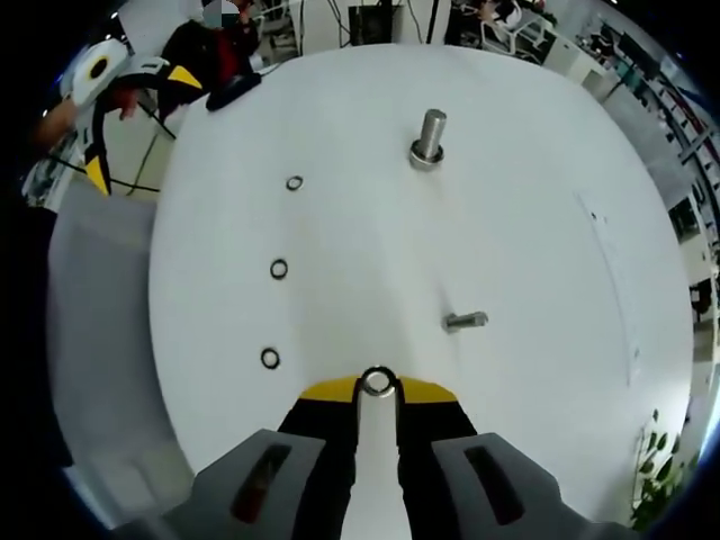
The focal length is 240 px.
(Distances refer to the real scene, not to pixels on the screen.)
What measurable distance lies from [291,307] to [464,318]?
0.442 ft

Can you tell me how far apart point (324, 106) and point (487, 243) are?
10.37 inches

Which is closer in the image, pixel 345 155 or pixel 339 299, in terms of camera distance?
pixel 339 299

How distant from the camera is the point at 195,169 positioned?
0.237 m

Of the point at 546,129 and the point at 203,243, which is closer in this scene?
the point at 203,243

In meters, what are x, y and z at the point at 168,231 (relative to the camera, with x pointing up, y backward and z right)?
(0.055, -0.215, -0.248)

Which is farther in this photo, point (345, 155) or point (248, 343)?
point (345, 155)

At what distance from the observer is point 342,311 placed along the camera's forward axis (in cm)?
19.0

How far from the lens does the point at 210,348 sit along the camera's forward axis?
18.1 centimetres

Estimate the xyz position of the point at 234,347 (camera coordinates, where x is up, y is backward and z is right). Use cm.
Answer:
(-6.3, -18.2, -11.9)

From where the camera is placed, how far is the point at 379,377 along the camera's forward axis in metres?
0.123

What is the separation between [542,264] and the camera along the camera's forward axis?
19.8 centimetres

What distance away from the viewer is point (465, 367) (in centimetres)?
17.6

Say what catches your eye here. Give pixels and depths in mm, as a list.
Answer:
- small bolt [464, 322]: 154 mm

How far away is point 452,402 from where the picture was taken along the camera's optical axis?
0.254ft

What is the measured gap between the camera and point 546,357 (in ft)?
0.572

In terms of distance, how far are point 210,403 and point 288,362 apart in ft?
0.327

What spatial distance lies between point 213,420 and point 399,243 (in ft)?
0.811
